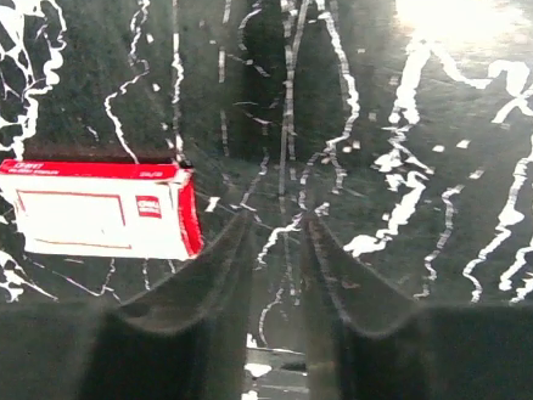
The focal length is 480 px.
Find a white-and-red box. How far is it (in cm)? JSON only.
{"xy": [117, 210], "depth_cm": 17.8}
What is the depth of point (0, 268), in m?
0.222
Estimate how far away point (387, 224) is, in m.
0.187
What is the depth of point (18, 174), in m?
0.176
